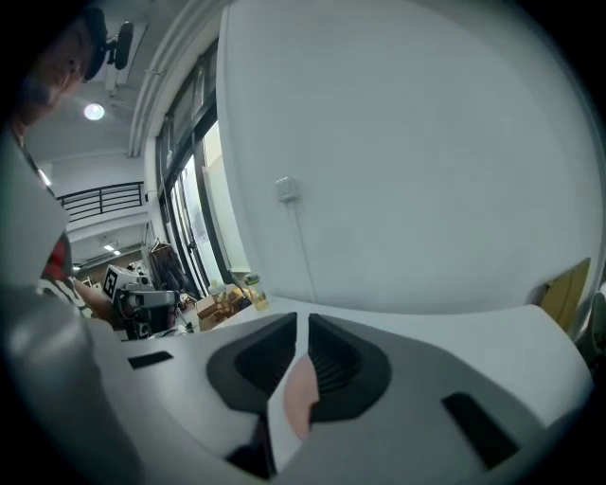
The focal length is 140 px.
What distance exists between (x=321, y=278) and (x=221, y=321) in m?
0.60

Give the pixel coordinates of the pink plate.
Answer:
(301, 392)

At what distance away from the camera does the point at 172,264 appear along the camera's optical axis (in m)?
2.14

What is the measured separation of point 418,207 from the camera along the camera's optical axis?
377 millimetres

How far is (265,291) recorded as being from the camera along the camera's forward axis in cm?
80.7

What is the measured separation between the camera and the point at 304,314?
1.773 feet

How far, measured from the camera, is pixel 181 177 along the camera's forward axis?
1751 millimetres

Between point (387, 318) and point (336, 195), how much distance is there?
460 millimetres

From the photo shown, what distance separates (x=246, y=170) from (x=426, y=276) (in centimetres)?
91.2

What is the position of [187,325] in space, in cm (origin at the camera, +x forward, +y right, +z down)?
(86.9, -94.1, 67.2)

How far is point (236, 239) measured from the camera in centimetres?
136.0

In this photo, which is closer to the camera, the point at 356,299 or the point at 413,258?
the point at 413,258

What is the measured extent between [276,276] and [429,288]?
680 mm

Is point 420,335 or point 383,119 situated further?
point 383,119

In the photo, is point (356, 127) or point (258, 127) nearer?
point (356, 127)

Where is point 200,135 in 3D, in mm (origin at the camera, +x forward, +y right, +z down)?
(1320, -1318, -1351)

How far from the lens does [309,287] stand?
65.7cm

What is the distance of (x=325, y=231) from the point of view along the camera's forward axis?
0.56m
